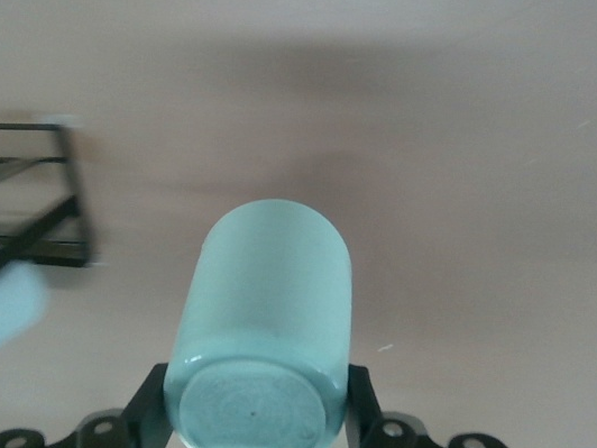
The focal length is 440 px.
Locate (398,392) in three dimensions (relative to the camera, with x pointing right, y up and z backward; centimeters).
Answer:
(10.7, -18.0, -46.2)

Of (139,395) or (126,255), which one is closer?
(139,395)

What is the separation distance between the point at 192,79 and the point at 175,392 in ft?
0.85

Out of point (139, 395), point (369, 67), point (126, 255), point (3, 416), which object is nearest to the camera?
point (139, 395)

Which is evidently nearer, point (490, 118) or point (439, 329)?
point (490, 118)

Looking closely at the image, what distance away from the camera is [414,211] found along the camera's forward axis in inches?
14.32

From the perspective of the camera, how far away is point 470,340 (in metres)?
0.42

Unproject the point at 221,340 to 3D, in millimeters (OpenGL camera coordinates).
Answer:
(-22, -33, -121)

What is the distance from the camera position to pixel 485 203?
0.36 metres

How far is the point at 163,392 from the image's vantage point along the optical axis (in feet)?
0.44

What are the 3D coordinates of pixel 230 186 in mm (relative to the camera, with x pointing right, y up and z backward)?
(-57, 31, -364)

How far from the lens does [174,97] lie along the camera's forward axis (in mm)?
332

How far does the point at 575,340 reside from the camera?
414mm

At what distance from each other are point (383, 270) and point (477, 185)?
0.11 metres

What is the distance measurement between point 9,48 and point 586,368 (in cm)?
58.4

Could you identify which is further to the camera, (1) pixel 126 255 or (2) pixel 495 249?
(1) pixel 126 255

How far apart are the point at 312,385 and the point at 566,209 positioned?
321 millimetres

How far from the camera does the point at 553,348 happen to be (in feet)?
1.38

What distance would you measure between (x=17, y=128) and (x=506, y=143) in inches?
15.26

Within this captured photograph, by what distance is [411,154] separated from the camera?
0.34m

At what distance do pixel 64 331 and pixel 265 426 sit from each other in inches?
16.07

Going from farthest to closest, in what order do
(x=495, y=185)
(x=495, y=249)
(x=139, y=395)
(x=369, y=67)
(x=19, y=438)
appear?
1. (x=495, y=249)
2. (x=495, y=185)
3. (x=369, y=67)
4. (x=139, y=395)
5. (x=19, y=438)

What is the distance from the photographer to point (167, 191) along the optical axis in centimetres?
37.0
